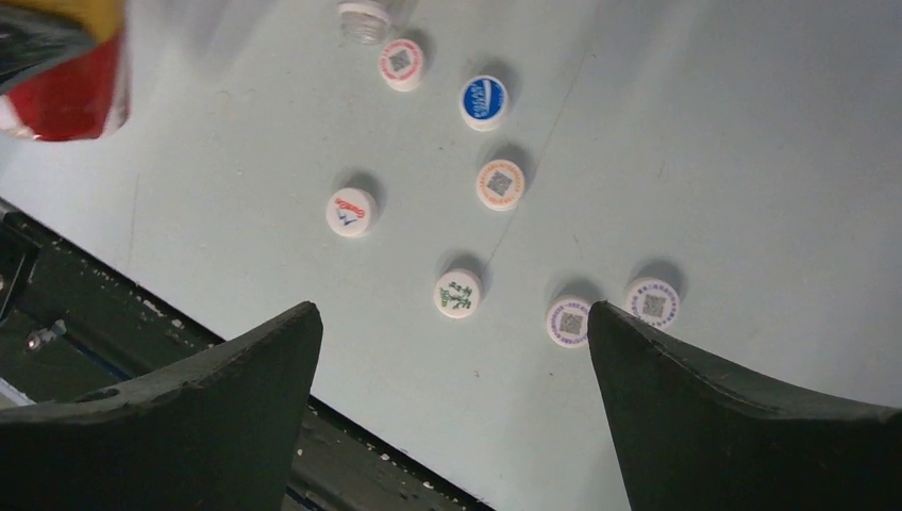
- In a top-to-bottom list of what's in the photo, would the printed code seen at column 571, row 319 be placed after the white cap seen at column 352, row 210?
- yes
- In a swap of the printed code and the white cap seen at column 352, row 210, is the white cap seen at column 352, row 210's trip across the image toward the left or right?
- right
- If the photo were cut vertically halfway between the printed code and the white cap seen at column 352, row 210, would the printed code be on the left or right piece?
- right
